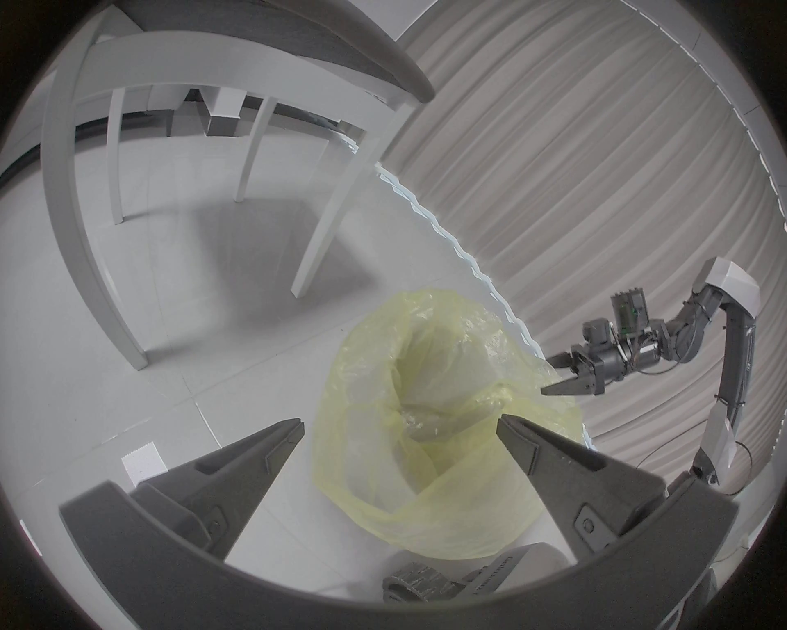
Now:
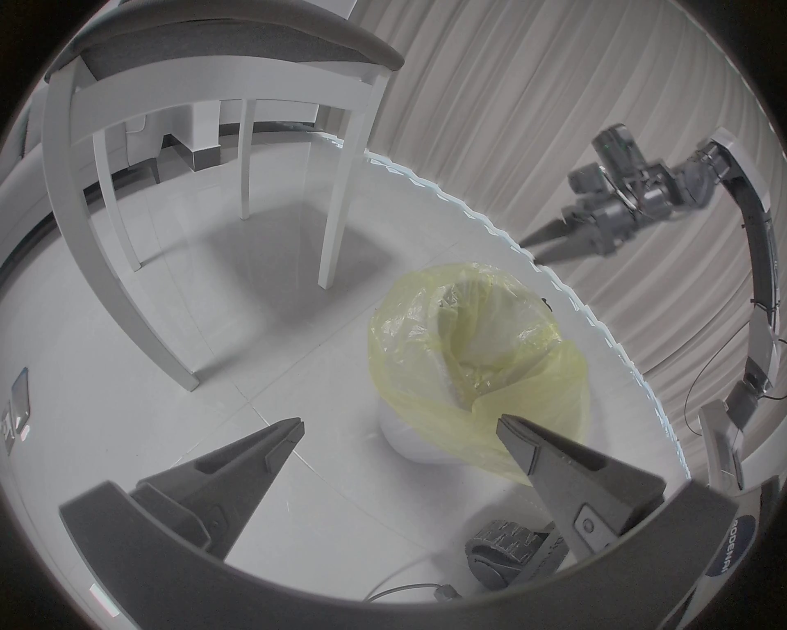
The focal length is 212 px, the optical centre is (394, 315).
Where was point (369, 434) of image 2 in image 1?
[305, 456]
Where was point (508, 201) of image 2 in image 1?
[499, 250]
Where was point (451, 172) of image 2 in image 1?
[452, 208]
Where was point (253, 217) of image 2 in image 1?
[246, 202]
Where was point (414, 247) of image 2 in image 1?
[397, 274]
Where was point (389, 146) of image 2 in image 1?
[401, 166]
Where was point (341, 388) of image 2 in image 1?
[288, 403]
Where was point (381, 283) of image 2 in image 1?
[354, 304]
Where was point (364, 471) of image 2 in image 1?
[294, 491]
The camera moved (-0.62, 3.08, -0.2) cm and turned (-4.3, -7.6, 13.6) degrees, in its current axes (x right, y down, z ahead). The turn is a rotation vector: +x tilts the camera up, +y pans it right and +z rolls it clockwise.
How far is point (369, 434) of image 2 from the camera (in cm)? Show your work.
Same point in image 1: (305, 456)
Lens distortion: too large to triangulate
Estimated depth ≈ 31.8 cm
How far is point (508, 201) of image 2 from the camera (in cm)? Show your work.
Same point in image 1: (499, 250)
Lens distortion: too large to triangulate
Estimated depth ≈ 111.3 cm
